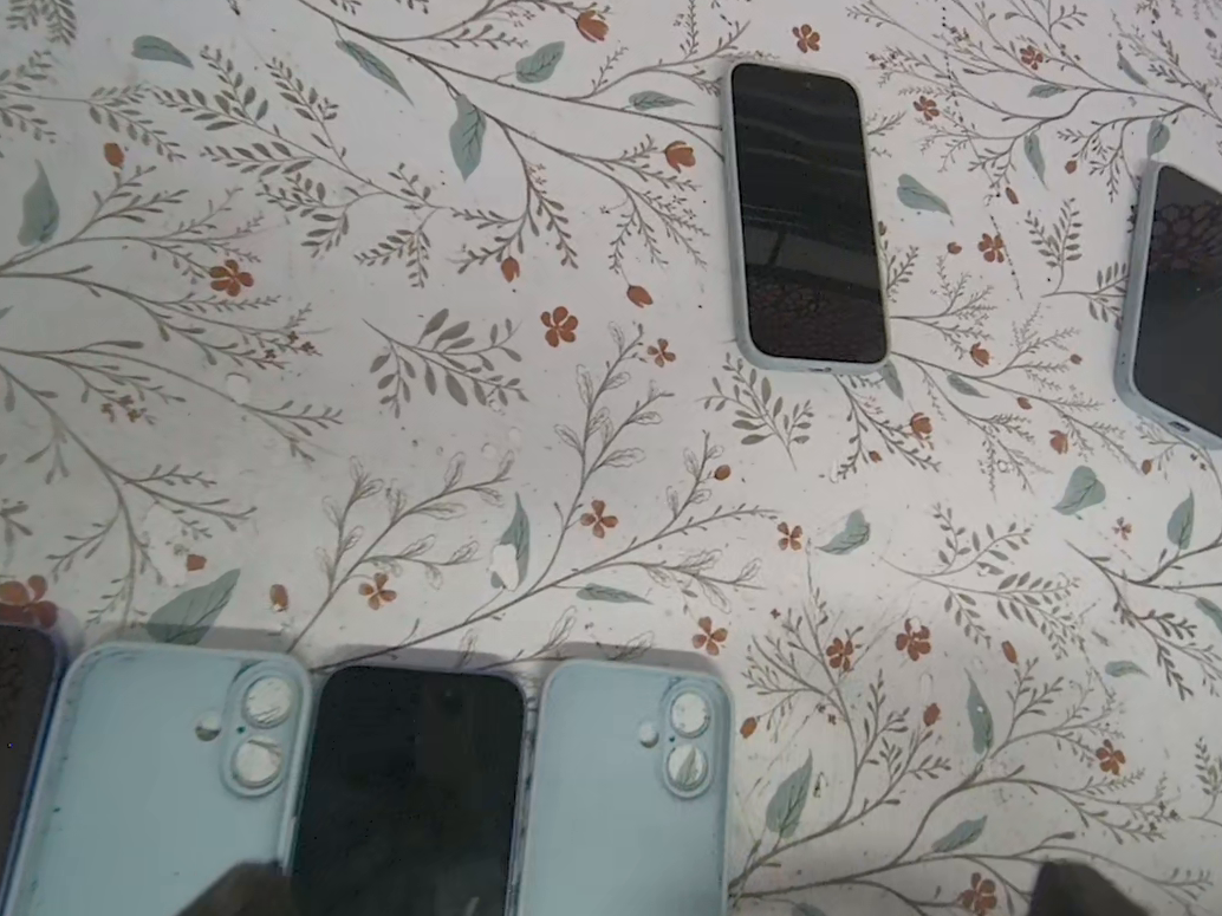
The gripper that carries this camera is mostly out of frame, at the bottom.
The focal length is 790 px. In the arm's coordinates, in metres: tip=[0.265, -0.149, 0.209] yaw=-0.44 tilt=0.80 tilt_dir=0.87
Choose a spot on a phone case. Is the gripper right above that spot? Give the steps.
Phone case: pixel (621, 905)
Where the gripper would land: (499, 788)
Gap right in the picture ≈ 0.045 m
Gap up in the picture ≈ -0.039 m
Picture right, in the arm's axes = (cos(yaw), sin(yaw)) = (cos(-0.44), sin(-0.44)) = (0.905, -0.426)
Picture up, in the arm's axes = (-sin(yaw), cos(yaw)) = (0.426, 0.905)
Move = gap right × picture right + gap up × picture up = 0.045 × (0.905, -0.426) + (-0.039) × (0.426, 0.905) = (0.024, -0.054) m
Target = tip + move = (0.265, -0.149) + (0.024, -0.054) = (0.289, -0.203) m
Distance to move = √(0.024² + (-0.054)²) = 0.059 m
Lined up (within 0.02 m)? 0.059 ≥ 0.02, so no
